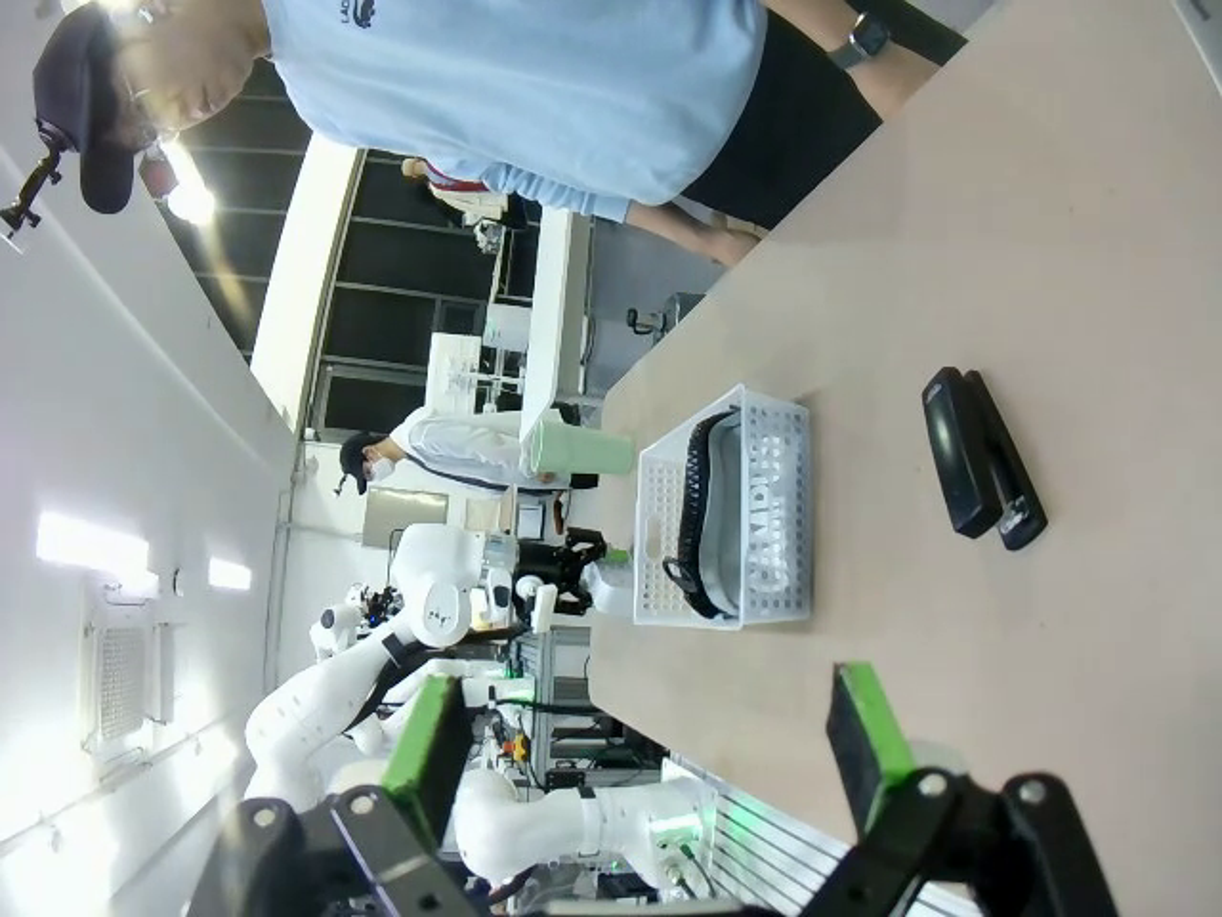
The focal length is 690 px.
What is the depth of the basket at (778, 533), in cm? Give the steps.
True size ≈ 21.2 cm
Edges: (723, 398), (723, 629)
Apparent size = 629 - 398 = 231 px
Distance = focal length · true size / apparent size = 690 · 21.2 / 231 = 63.3 cm
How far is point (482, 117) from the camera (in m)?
0.666
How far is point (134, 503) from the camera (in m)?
2.433
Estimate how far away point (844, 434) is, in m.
0.558
